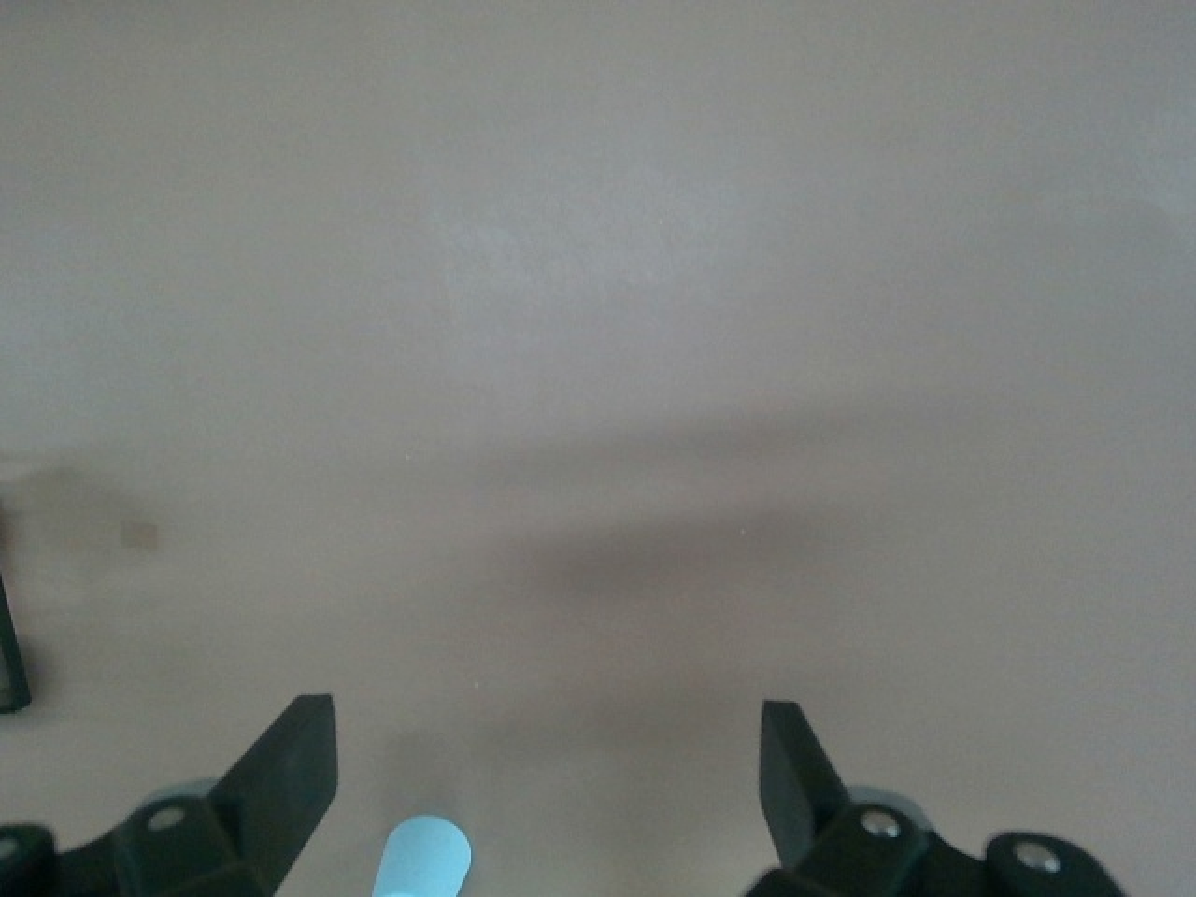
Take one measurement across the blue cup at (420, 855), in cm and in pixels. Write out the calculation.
Physical span ≈ 7.5 cm
Endpoints: (382, 855), (471, 855)
Span in pixels = 471 − 382 = 89 px
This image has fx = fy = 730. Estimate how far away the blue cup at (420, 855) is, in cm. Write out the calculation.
Depth = focal length × physical span ÷ span in pixels = 730 × 7.5 ÷ 89 = 61.5 cm
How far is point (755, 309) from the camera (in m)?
0.551
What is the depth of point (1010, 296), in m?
0.545
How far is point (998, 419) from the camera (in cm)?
56.1
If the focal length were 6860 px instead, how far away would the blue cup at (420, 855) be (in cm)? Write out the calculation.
Depth = focal length × physical span ÷ span in pixels = 6860 × 7.5 ÷ 89 = 578.1 cm
